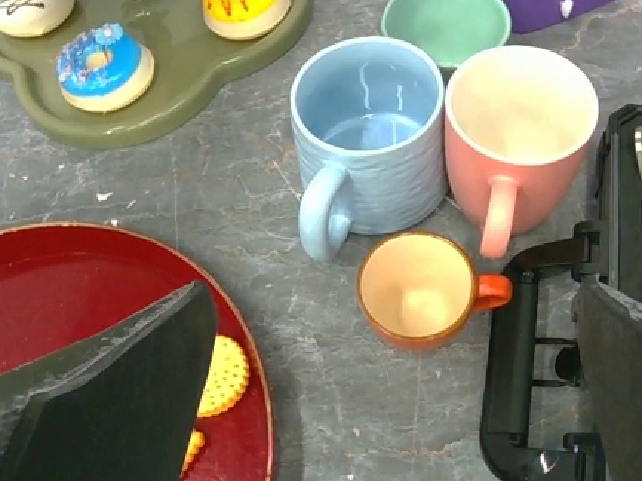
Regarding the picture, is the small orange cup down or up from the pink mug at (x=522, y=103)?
Down
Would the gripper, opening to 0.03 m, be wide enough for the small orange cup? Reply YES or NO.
NO
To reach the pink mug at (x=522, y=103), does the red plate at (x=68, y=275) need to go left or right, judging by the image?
Right
